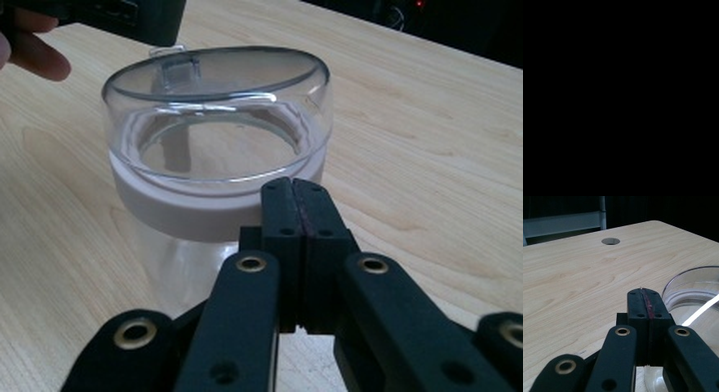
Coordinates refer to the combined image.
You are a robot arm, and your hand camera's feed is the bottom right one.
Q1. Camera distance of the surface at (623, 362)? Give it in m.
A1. Approximately 0.056 m.

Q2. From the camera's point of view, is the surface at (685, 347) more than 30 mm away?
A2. yes

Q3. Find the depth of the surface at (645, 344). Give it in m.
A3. About 0.082 m from the camera.

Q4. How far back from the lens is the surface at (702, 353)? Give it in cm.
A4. 6.0 cm from the camera.

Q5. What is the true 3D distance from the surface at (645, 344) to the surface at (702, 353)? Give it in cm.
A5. Close to 2.8 cm.

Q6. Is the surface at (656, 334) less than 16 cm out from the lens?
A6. yes

